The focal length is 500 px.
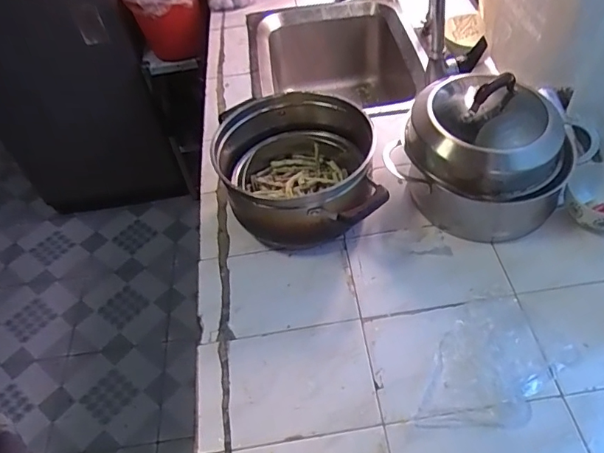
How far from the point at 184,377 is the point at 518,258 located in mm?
954

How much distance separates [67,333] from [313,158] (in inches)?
41.15

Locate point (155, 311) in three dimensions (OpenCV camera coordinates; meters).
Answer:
(-0.440, 0.256, 1.522)

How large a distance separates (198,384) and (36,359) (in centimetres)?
102.8

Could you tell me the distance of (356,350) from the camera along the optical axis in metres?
0.652

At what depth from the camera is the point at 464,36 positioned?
108.5 cm

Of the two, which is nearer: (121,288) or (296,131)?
(296,131)

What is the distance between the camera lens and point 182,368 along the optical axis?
4.497 ft

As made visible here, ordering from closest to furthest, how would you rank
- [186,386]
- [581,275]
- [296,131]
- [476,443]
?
[476,443], [581,275], [296,131], [186,386]

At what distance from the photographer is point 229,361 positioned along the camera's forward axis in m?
0.661

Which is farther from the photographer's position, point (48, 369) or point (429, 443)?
point (48, 369)

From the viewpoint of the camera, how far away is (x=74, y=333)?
4.885ft

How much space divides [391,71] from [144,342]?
3.377 ft

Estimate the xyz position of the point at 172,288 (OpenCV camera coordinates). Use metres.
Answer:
(-0.398, 0.192, 1.558)

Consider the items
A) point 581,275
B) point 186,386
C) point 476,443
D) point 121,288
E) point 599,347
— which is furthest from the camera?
point 121,288

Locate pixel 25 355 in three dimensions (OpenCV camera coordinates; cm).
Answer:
(-78.9, 37.0, 146.4)

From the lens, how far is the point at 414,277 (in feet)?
2.349

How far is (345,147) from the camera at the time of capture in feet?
2.742

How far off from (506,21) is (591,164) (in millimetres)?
314

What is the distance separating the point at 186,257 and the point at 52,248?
0.466m

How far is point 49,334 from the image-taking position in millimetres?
1507

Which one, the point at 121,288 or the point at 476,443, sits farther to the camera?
the point at 121,288

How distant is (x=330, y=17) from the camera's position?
1.259 meters
